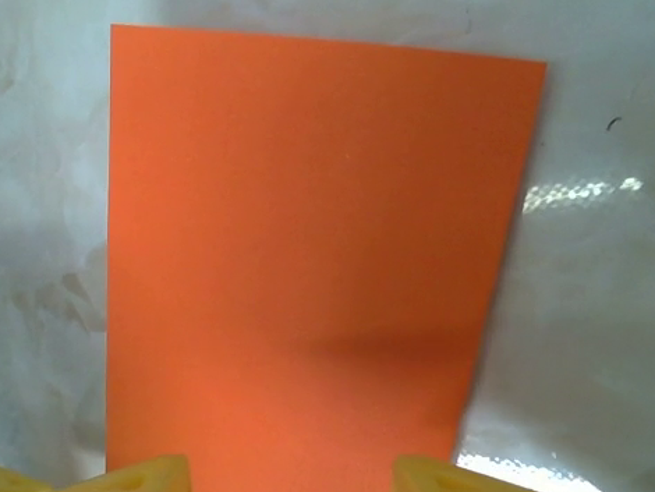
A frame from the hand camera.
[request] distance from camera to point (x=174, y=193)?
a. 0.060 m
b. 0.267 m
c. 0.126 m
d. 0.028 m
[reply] c.
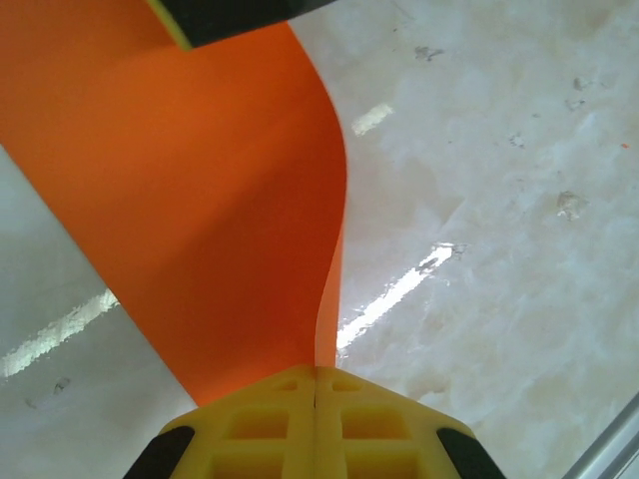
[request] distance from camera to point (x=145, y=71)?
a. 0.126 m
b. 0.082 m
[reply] a.
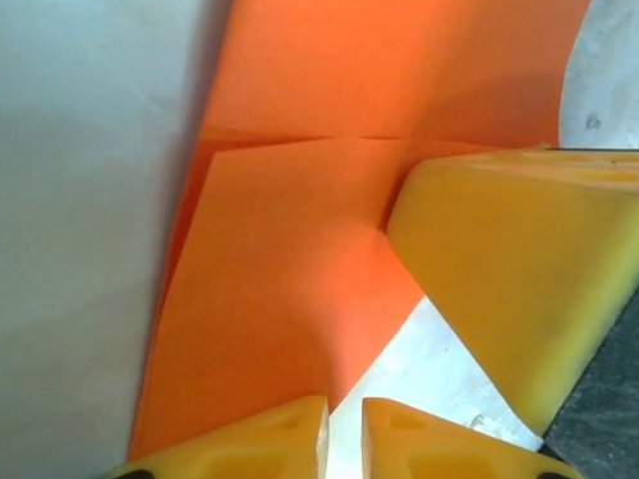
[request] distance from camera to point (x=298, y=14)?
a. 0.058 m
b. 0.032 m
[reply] a.
